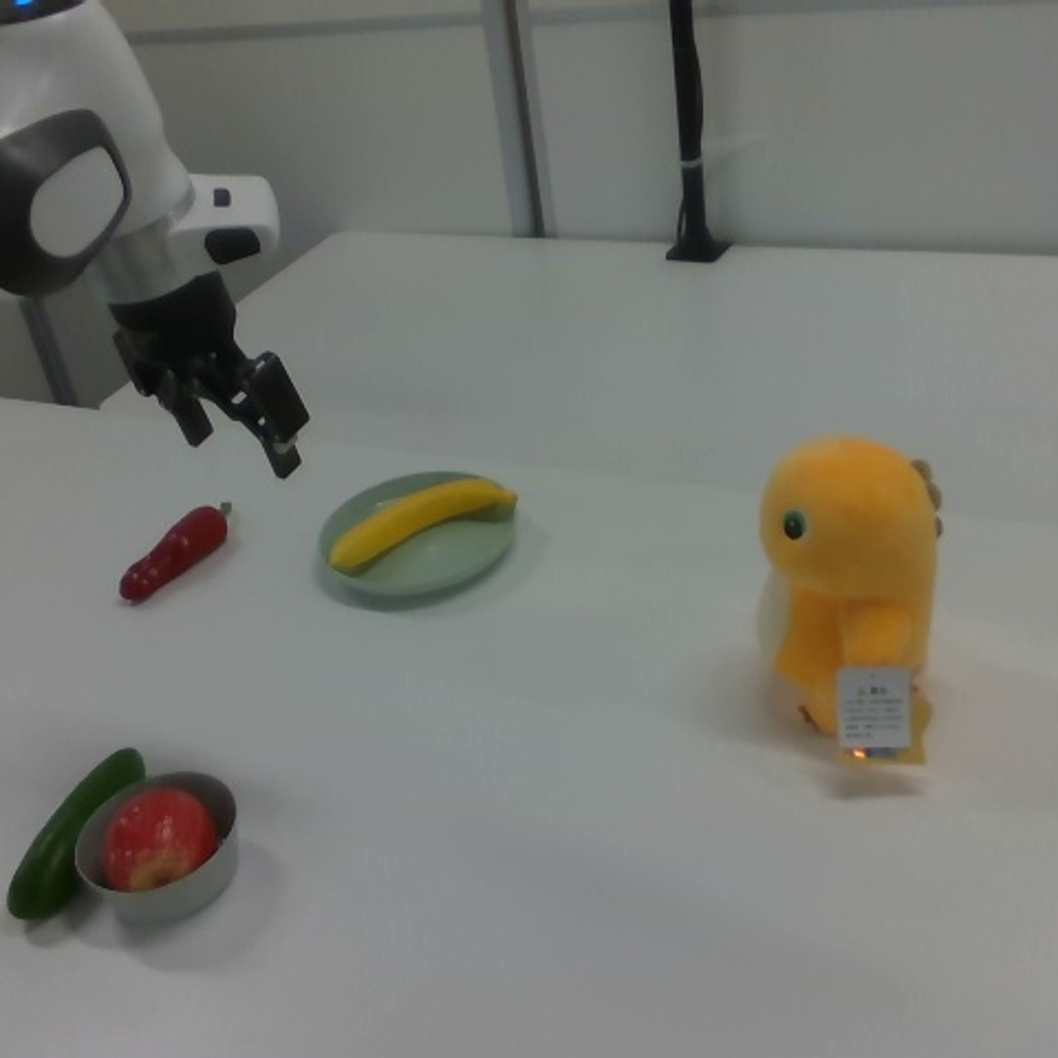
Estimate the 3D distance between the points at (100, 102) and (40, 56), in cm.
4.1
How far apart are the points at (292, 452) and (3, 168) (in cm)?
30.1
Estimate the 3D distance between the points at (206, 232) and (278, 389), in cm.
11.8
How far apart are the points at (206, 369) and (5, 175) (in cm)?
22.7
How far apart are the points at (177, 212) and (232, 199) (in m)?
0.040
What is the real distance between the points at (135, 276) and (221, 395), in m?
0.113
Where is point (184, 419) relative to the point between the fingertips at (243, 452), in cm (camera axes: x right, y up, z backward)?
-4.4, 2.4, -0.1
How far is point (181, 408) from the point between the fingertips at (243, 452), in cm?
5.5
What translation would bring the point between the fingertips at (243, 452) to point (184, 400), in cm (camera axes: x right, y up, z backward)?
-4.3, 3.9, 0.3
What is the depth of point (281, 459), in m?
0.942
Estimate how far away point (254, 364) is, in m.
0.881
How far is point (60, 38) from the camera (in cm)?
72.5
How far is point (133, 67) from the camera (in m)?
0.772
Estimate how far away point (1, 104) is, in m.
0.711
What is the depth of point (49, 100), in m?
0.725
